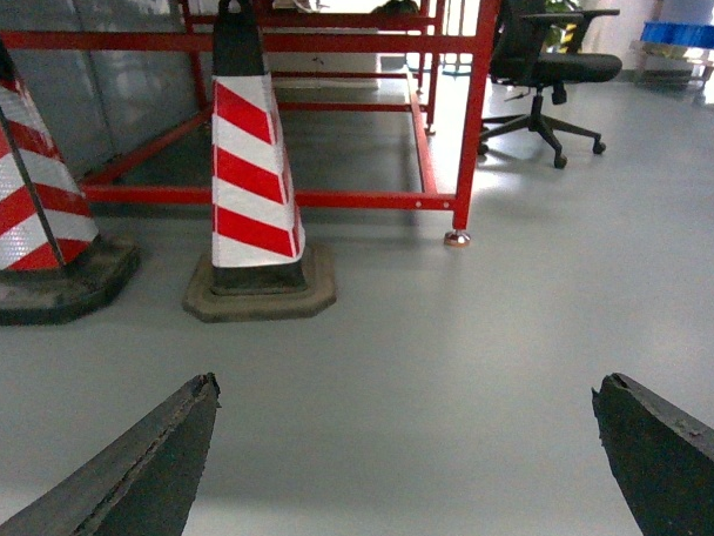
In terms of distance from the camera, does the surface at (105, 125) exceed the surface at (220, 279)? yes
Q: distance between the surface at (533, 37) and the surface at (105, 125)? As the crow flies, the surface at (533, 37) to the surface at (105, 125) is 1.780 metres.
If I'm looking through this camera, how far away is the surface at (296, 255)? The surface at (296, 255) appears at a camera distance of 1.129 metres.
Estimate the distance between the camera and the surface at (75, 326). From the viewpoint of this photo, the surface at (75, 326) is 1.086 metres away.
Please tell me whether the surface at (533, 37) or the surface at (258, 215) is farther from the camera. Between the surface at (533, 37) and the surface at (258, 215), the greater distance from the camera belongs to the surface at (533, 37).
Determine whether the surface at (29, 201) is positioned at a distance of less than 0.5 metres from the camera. no
